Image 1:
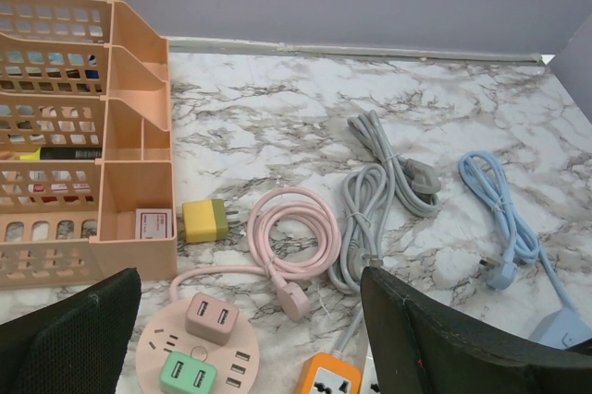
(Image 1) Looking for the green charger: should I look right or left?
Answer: left
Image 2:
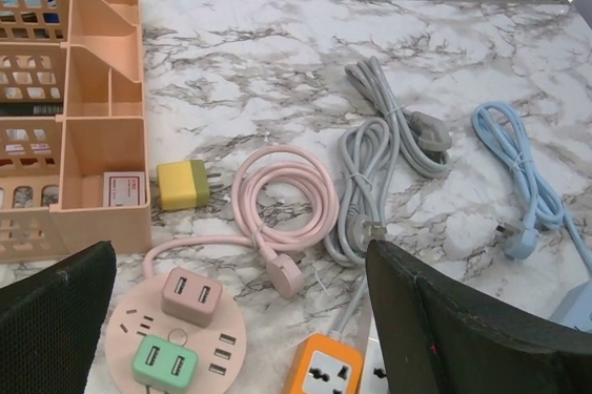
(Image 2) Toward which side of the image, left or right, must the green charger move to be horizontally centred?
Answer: right
